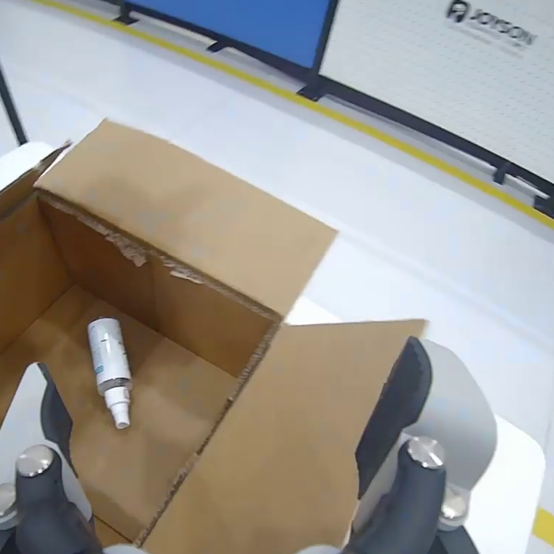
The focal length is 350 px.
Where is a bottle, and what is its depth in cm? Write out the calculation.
Location: (109, 367)
Edge pixels: (102, 317), (122, 429)
Apparent span = √((122 - 102)² + (429 - 317)²) = 114 px
Physical span ≈ 13.1 cm
Depth = focal length · physical span / apparent span = 350 · 13.1 / 114 = 40.2 cm
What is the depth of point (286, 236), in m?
0.350
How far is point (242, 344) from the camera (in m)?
0.379
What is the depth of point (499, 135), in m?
1.770
